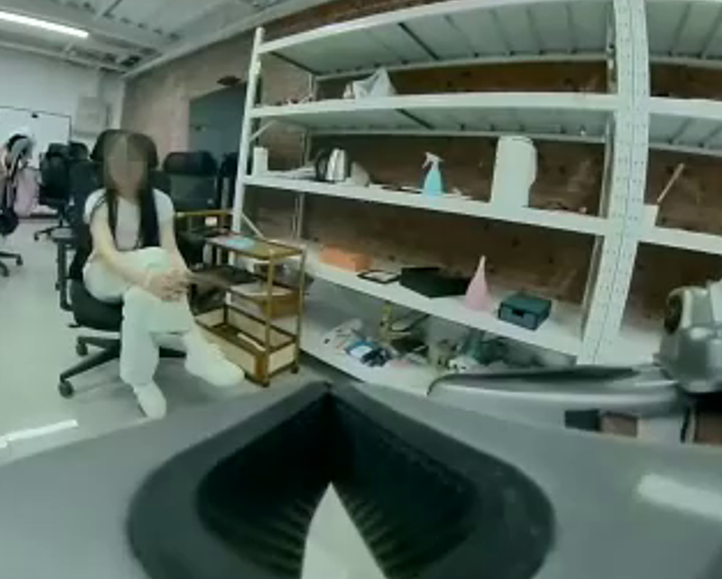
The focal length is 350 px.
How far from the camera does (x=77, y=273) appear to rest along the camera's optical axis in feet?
4.247

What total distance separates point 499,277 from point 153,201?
1.745 metres

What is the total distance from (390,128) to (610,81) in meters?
1.204

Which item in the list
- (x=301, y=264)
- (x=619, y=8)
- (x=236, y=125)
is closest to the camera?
(x=619, y=8)

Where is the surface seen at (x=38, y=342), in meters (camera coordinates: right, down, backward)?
(-1.677, 0.370, -1.436)

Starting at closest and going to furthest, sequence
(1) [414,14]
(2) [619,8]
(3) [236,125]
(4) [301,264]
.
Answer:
1. (2) [619,8]
2. (1) [414,14]
3. (4) [301,264]
4. (3) [236,125]

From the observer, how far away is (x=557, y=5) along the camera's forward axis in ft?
3.134

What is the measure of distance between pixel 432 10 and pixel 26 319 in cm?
272.8

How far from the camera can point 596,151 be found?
1.455 meters

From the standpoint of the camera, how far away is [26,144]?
6.149 feet

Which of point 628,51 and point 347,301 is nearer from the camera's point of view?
point 628,51

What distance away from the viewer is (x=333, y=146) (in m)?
2.261

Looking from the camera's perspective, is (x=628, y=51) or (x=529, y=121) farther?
(x=529, y=121)

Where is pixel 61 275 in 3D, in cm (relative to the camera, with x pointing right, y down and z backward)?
(-119.7, -0.1, -112.5)

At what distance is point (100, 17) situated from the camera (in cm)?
256.2

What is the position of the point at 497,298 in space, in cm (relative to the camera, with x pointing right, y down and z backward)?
(59.6, 5.2, -152.0)

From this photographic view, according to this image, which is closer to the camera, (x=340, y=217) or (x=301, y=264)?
(x=301, y=264)

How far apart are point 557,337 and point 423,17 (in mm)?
1374

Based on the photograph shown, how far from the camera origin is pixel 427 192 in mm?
1475

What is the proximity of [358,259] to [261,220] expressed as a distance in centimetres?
142.2

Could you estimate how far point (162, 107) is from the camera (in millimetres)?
3560

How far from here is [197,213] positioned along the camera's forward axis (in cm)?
174.0

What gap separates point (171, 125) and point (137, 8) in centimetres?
145.1
